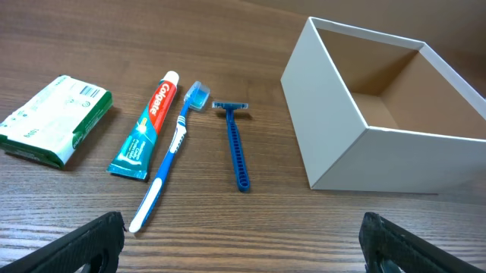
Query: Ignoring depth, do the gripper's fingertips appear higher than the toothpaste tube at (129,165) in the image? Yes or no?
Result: no
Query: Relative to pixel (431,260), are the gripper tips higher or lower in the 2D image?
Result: higher
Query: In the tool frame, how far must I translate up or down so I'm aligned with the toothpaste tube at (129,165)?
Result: 4.9 centimeters down
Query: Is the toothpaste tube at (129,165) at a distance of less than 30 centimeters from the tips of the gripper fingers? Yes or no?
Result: yes
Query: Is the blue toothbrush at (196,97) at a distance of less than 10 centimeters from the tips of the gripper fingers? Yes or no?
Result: no
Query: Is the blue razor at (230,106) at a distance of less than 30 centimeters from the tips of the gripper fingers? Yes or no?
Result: yes
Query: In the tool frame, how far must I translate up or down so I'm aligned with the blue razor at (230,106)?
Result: 2.5 centimeters down
